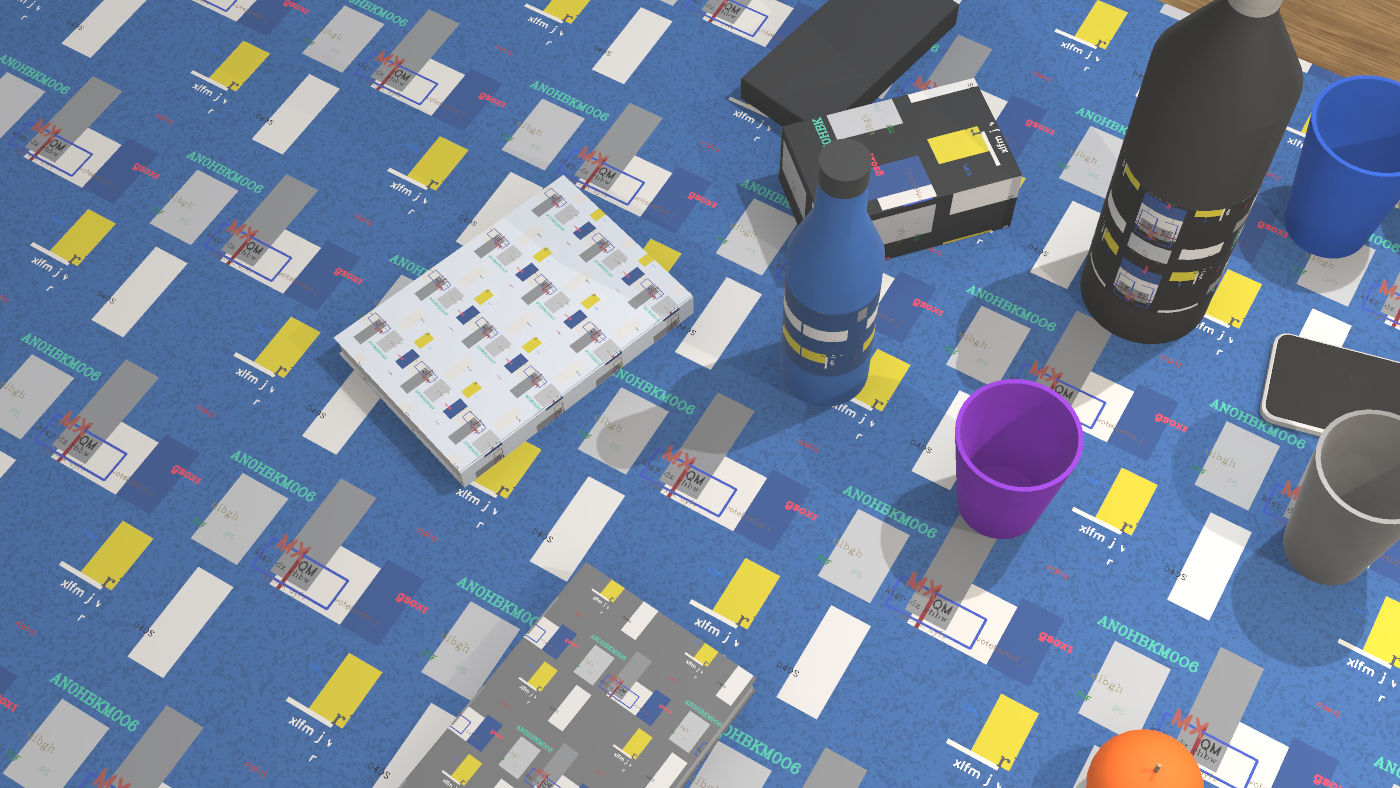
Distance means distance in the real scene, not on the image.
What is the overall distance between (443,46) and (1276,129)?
62.6cm

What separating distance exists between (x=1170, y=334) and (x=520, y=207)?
0.454 metres

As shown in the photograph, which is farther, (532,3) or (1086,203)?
(532,3)

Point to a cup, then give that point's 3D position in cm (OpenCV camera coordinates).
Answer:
[1362,482], at (41.2, 5.5, 112.9)

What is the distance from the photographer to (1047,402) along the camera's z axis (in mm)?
1117

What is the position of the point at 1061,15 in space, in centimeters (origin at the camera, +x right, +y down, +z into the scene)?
(27.4, -28.7, 137.8)

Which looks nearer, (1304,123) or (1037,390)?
(1037,390)

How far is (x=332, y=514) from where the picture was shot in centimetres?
117.4

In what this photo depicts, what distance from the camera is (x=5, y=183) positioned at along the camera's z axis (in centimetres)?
130.7

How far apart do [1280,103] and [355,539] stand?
0.623m

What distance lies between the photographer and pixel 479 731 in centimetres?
107.8

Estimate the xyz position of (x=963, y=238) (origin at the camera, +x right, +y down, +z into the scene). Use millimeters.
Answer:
(185, -109, 1275)

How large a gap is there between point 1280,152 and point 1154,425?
0.254 meters

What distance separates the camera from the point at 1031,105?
1335 millimetres

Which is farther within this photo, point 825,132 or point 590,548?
point 825,132

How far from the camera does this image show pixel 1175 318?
3.956ft

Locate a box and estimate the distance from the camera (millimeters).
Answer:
(915, 166), 1232 millimeters

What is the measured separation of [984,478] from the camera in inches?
42.57

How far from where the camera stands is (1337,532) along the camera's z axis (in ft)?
3.522
